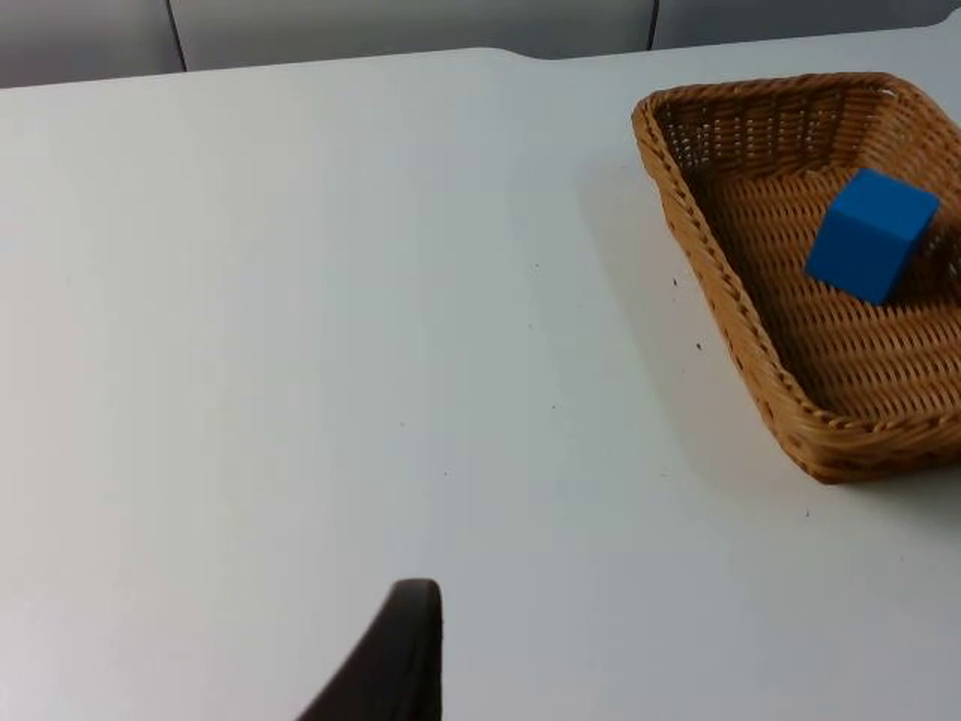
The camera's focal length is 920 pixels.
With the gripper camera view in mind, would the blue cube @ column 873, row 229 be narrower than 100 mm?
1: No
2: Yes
2
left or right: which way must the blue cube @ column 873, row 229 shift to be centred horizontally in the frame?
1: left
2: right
1
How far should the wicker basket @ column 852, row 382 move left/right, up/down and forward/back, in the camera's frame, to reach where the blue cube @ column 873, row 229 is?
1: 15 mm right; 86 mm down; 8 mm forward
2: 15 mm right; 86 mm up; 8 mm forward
2
